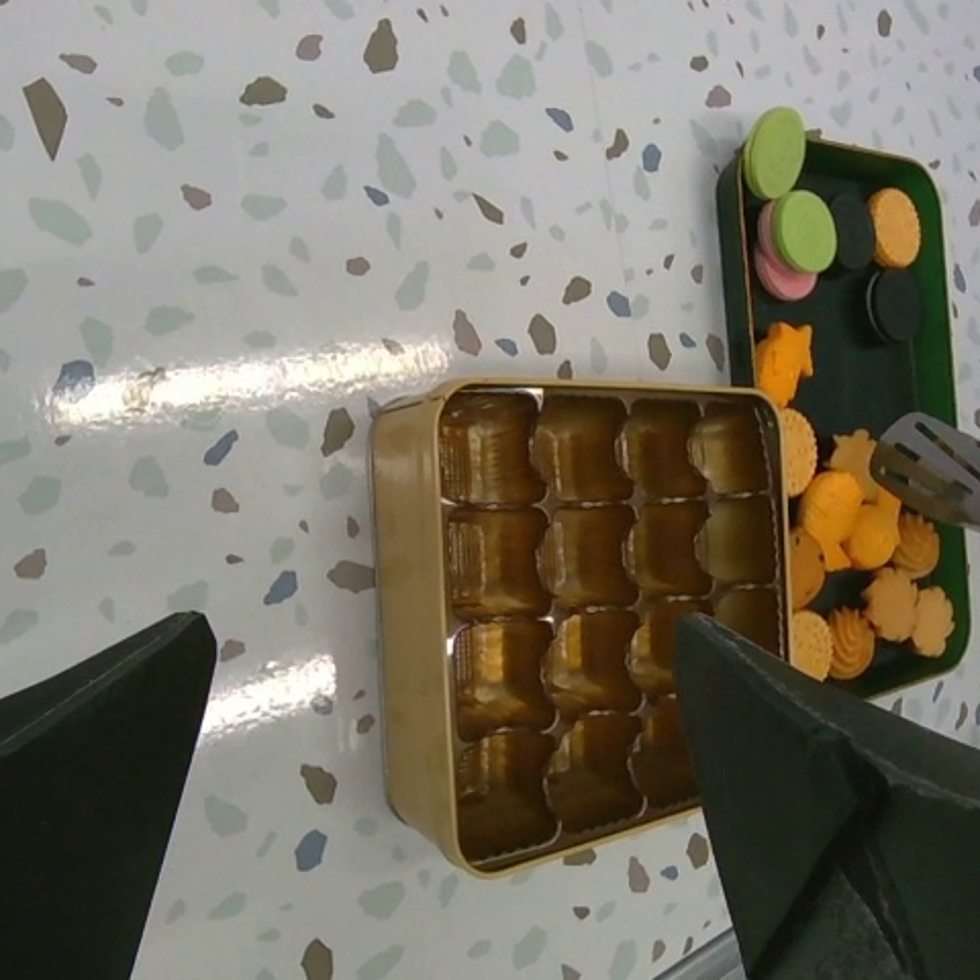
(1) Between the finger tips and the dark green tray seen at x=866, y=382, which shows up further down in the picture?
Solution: the finger tips
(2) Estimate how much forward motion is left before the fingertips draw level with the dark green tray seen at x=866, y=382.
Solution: approximately 29.2 centimeters
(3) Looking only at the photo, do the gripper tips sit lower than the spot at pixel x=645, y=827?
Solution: no
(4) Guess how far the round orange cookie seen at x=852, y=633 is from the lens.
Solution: approximately 44.7 centimeters
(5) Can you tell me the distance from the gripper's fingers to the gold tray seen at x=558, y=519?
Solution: approximately 18.4 centimeters
